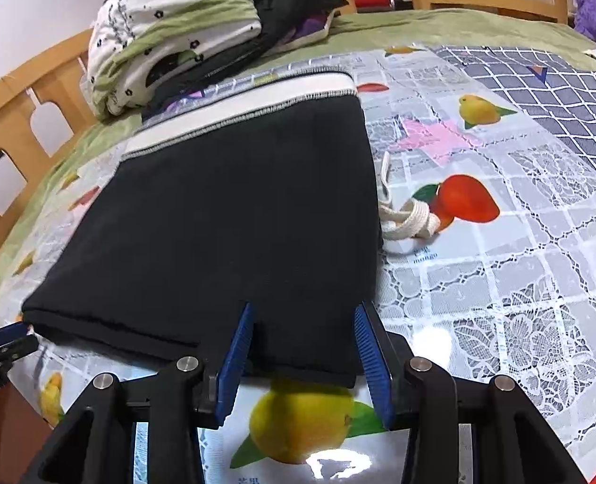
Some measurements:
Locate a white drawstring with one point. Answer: [407, 216]
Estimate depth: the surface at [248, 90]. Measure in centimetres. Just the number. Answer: 25.3
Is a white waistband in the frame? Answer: Yes
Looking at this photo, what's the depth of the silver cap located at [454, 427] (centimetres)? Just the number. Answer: Not in frame
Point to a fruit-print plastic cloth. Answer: [511, 291]
